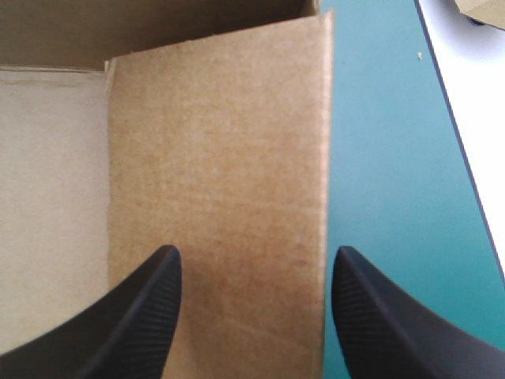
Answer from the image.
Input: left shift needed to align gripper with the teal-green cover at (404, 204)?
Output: no
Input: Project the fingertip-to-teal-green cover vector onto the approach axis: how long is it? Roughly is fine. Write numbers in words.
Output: nine centimetres
